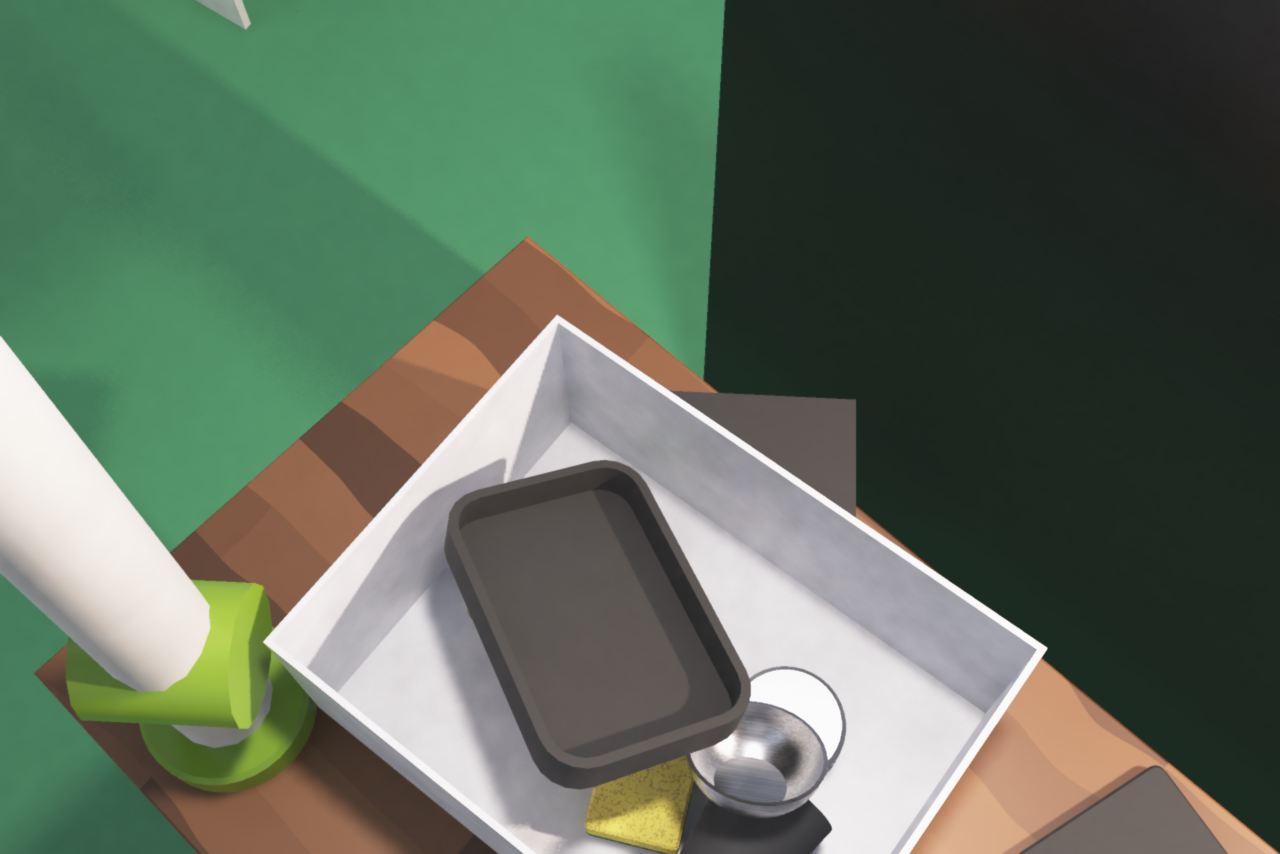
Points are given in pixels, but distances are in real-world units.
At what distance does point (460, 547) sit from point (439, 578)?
6.45 inches

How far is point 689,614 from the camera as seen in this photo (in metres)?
1.01

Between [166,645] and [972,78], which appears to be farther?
[972,78]

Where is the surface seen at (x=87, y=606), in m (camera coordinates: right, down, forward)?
(-0.295, 0.096, 0.788)

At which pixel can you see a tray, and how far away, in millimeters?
(594, 623), 998 millimeters

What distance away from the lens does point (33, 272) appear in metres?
2.31

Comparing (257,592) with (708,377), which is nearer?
(257,592)

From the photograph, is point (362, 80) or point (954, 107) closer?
point (954, 107)

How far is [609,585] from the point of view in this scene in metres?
1.02

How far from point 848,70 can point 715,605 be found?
0.46 meters

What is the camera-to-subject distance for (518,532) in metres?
1.03

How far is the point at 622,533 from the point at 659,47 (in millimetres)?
1593

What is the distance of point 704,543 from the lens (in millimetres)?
1148

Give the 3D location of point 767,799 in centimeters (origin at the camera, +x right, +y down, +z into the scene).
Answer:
(8.3, 24.3, 96.6)

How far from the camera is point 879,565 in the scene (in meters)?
1.00

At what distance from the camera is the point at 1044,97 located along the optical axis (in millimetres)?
1080

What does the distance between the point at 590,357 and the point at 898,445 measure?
704mm

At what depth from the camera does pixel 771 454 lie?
118.3cm
